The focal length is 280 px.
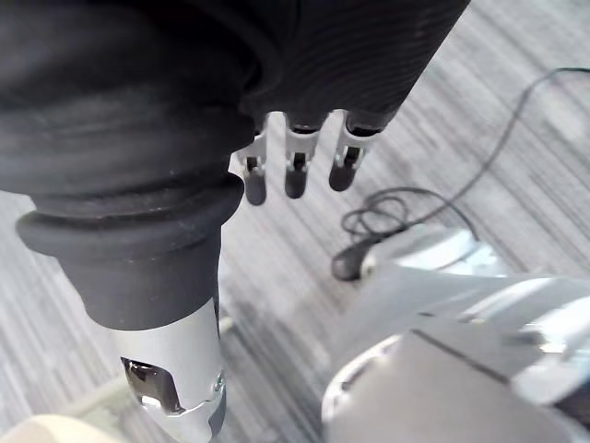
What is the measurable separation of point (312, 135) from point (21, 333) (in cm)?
112.2

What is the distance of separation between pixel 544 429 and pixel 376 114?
120 millimetres

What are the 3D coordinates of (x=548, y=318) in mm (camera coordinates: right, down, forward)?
(126, 41, 133)

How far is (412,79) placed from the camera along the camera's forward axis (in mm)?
70

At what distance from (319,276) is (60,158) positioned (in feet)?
1.93

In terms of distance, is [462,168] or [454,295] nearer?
[454,295]

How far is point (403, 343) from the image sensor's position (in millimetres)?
162

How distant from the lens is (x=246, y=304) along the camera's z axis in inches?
25.41

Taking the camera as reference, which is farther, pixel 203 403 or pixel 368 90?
pixel 203 403

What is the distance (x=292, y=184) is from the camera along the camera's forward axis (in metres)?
0.19

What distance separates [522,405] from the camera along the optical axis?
10.3 cm

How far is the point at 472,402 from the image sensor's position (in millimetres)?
115

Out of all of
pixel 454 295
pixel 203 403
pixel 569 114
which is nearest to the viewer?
pixel 203 403

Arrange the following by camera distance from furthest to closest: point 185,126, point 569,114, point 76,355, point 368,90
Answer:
point 76,355
point 569,114
point 368,90
point 185,126

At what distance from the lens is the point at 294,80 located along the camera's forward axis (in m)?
0.06

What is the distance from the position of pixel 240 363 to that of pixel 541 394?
24.39 inches

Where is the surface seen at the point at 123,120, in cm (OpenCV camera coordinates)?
(-2.3, -1.6, 4.0)

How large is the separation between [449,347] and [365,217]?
1.535ft

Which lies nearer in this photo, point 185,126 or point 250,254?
point 185,126

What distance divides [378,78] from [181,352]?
79 millimetres

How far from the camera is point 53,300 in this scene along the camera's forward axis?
800mm

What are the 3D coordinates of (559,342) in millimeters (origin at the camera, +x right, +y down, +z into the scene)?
(118, 47, 119)

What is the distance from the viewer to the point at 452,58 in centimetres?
57.9
